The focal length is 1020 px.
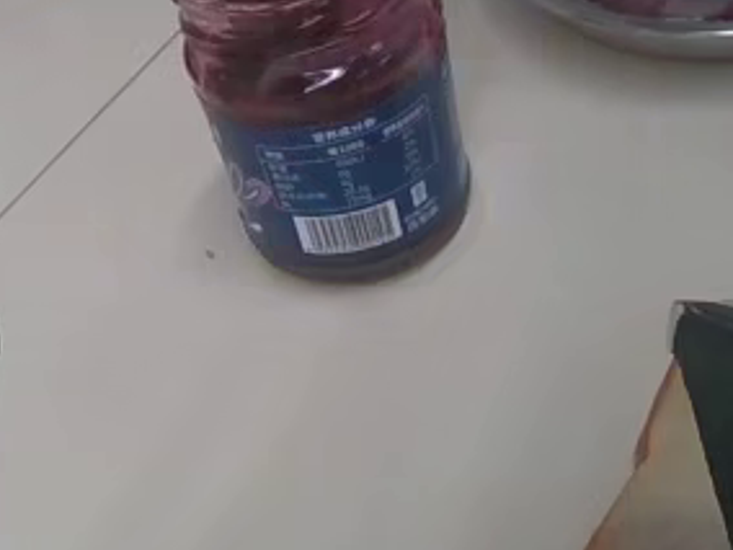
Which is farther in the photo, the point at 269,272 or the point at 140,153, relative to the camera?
the point at 140,153

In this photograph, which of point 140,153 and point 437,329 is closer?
point 437,329

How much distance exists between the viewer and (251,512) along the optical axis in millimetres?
218

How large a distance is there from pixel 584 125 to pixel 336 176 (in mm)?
86

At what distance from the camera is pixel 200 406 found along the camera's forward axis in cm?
24.0

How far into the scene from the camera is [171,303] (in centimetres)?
26.5

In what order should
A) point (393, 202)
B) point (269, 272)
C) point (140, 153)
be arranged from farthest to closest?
1. point (140, 153)
2. point (269, 272)
3. point (393, 202)

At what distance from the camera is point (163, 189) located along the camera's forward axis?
297 mm

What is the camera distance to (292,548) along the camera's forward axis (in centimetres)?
21.1

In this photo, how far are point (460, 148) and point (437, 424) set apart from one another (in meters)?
0.068

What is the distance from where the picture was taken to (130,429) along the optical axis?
239mm

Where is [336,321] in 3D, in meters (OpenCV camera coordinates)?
(-0.007, 0.011, 0.250)

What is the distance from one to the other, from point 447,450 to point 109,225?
0.415ft

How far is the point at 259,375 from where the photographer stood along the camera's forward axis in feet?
0.797

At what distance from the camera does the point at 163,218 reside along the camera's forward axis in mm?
288

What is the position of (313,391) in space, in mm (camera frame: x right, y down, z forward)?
(-12, 27, 237)

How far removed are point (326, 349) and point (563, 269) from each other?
59 millimetres

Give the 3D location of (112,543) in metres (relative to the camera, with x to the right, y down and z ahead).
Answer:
(-0.055, 0.058, 0.219)

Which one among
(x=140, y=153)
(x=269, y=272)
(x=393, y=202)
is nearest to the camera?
(x=393, y=202)

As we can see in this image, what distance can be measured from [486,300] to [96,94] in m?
0.167

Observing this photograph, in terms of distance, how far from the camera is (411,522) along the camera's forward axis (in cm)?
20.9

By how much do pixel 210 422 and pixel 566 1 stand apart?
149 millimetres
